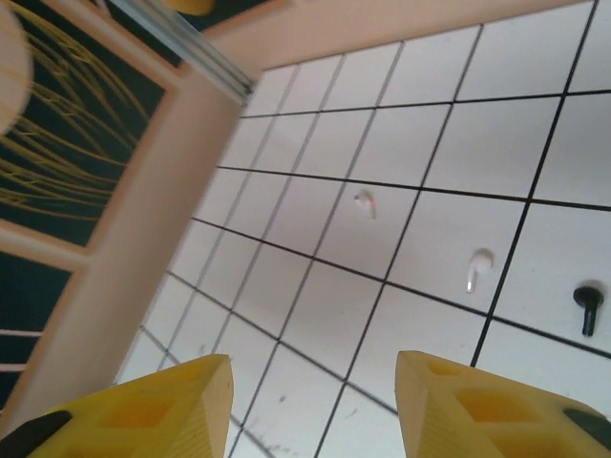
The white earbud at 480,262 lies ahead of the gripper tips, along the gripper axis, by 19.8 centimetres.
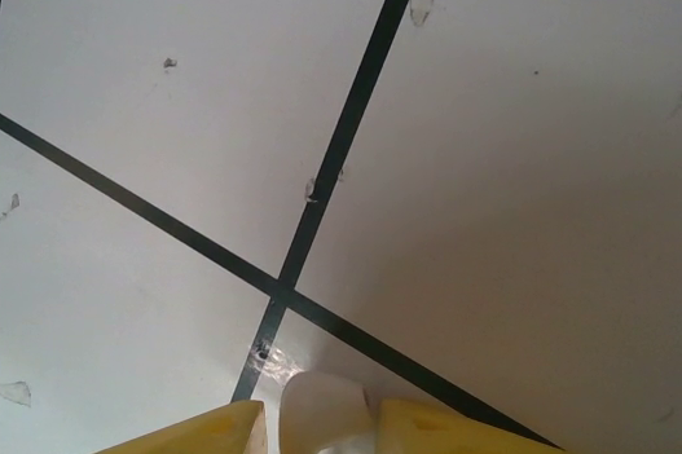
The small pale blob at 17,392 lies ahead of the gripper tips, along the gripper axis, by 4.0 centimetres.
